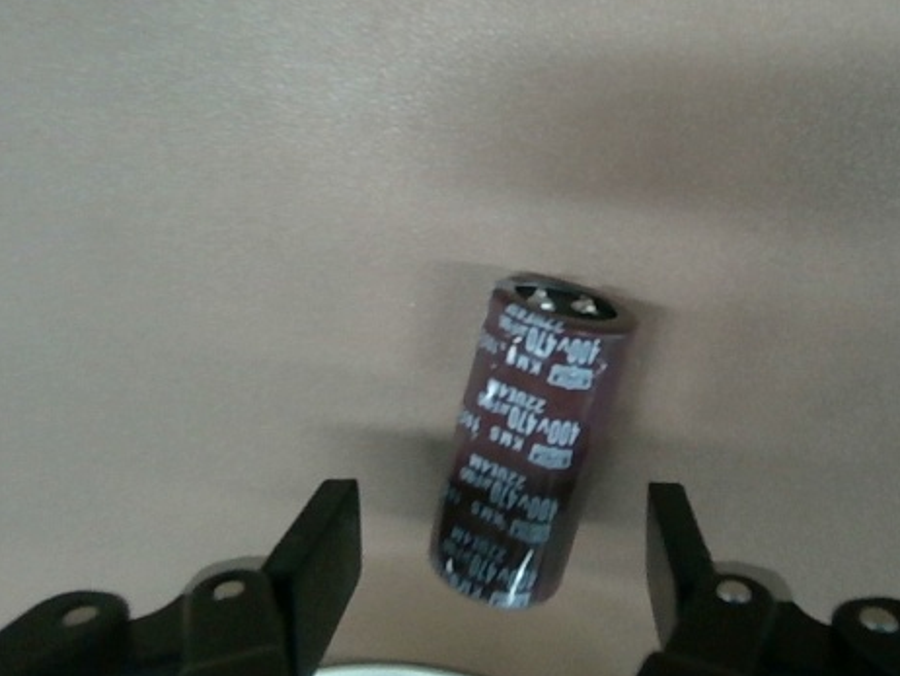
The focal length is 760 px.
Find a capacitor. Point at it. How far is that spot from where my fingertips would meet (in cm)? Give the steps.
Where the fingertips would meet: pixel (500, 543), depth ≈ 16.4 cm
Capacitor: pixel (532, 435), depth ≈ 14.3 cm
Ahead = object depth − fingertip depth = 14.3 − 16.4 = -2.1 cm
Right of the fingertips ≈ 0.7 cm
Down from the fingertips ≈ -2.9 cm
Total distance = √(ahead² + right² + down²) = √((-2.1)² + 0.7² + (-2.9)²) = 3.6 cm
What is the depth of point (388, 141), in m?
0.16
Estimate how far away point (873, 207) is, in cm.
15.2
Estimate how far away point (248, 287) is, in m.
0.17
